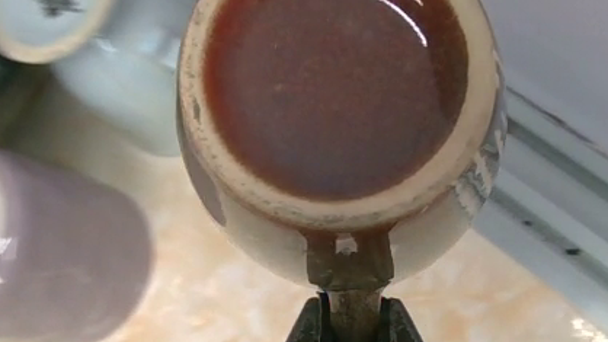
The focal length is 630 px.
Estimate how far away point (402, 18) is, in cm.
9.8
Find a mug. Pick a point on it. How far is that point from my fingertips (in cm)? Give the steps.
Where the fingertips would meet: pixel (361, 312), depth ≈ 14.9 cm
Mug: pixel (341, 112), depth ≈ 9.6 cm
Forward = object depth - fingertip depth = 9.6 - 14.9 = -5.3 cm
Right of the fingertips ≈ -0.2 cm
Down from the fingertips ≈ -3.8 cm
Distance = √(forward² + right² + down²) = √((-5.3)² + (-0.2)² + (-3.8)²) = 6.5 cm
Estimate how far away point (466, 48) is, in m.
0.094
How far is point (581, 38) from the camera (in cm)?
27.7
